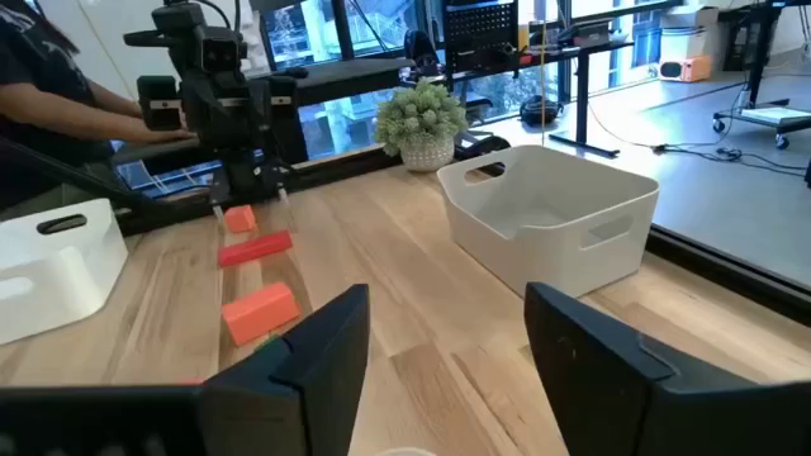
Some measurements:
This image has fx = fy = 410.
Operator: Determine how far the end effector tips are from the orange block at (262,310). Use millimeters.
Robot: Around 305 mm to the orange block at (262,310).
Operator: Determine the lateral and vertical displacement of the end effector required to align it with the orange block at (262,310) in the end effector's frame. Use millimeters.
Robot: Move 148 mm to the left and 144 mm down.
